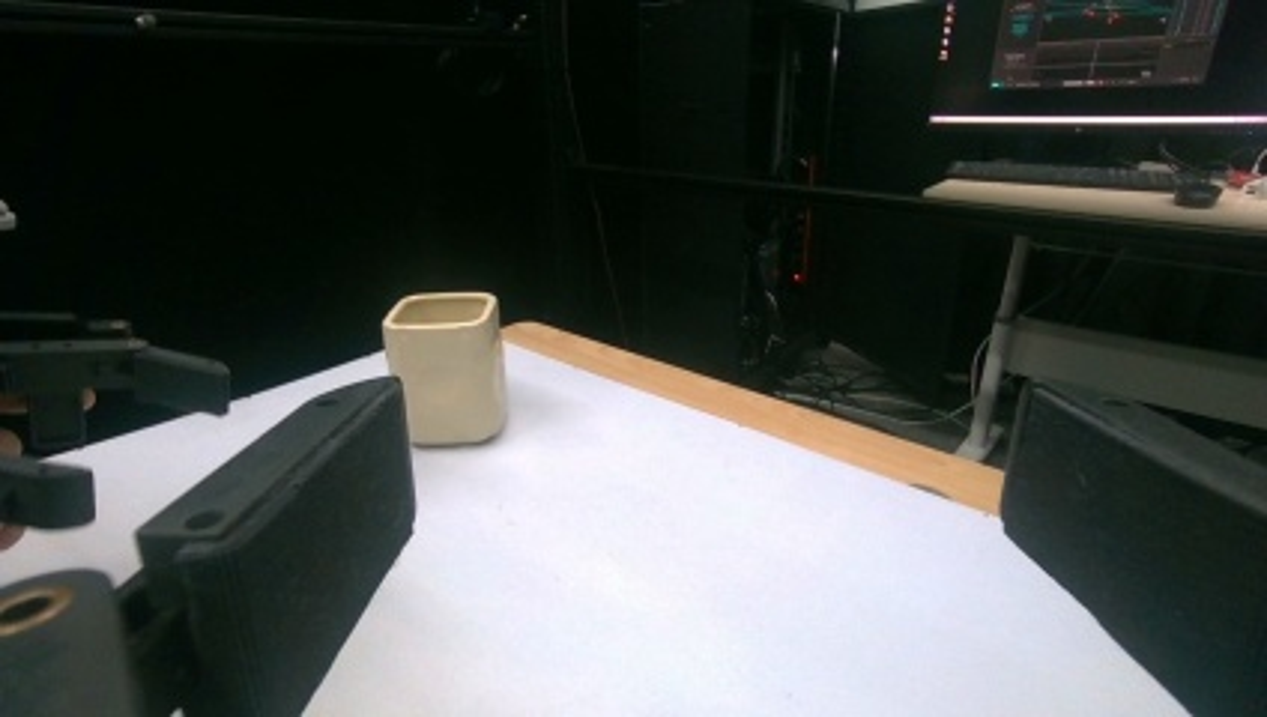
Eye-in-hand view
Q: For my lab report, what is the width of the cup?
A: 3.5 inches
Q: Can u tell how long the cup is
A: 5.1 inches
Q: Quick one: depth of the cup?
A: 19.7 inches
